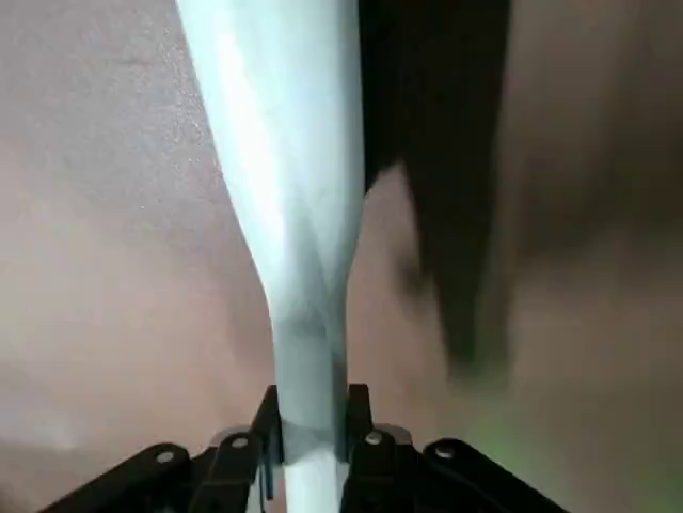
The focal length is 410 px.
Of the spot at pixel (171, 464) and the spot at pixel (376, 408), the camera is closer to the spot at pixel (171, 464).
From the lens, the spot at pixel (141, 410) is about 29.9cm away.
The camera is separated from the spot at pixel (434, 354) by 20.4cm.
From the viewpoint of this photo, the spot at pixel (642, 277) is 15.6cm away.
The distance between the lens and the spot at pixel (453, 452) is 10.0cm.
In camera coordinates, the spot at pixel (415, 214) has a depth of 16.1cm.
